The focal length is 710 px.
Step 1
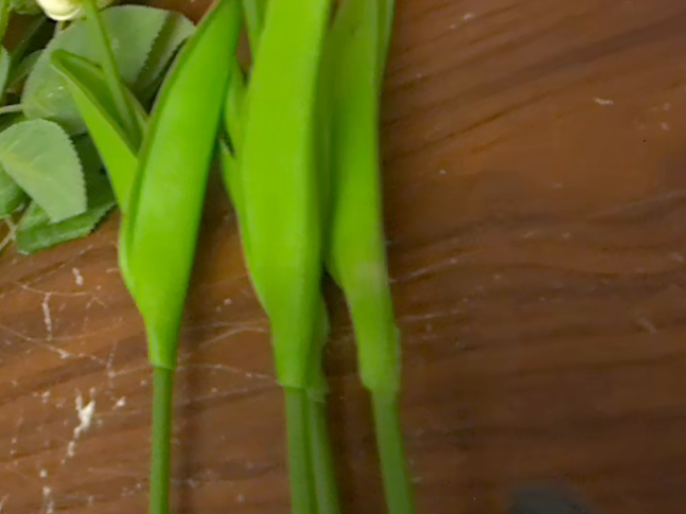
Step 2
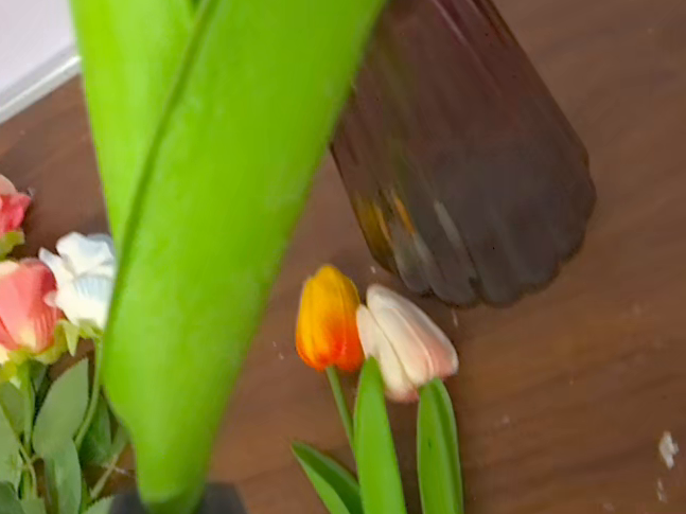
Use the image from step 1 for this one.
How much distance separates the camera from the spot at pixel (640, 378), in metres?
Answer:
0.163
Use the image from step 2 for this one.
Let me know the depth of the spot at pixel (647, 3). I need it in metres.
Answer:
0.403
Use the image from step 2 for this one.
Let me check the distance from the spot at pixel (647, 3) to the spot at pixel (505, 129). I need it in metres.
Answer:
0.171
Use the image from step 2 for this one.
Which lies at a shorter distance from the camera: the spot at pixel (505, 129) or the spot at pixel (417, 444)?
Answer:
spot at pixel (505, 129)
